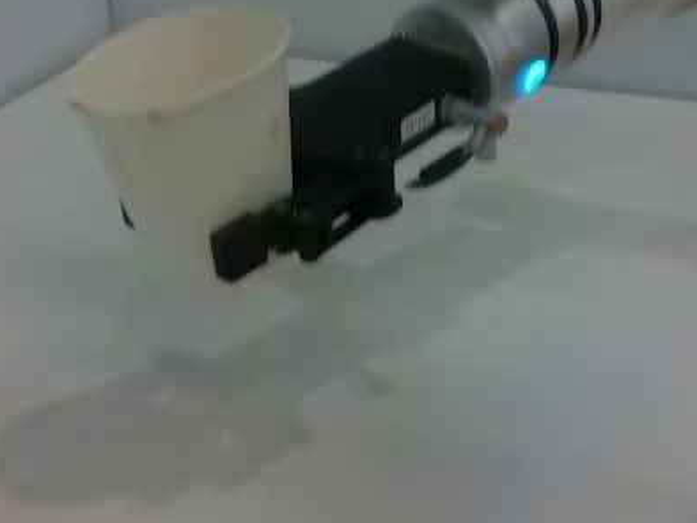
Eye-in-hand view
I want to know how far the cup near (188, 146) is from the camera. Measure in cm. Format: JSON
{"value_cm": 34.0}
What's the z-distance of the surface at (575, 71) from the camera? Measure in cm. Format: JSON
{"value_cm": 89.9}
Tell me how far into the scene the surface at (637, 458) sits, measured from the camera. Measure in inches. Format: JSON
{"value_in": 18.5}
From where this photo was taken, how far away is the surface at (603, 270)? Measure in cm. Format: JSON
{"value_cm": 61.8}
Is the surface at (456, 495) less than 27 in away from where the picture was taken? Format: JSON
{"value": true}
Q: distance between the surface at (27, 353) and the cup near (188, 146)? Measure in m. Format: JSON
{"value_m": 0.214}
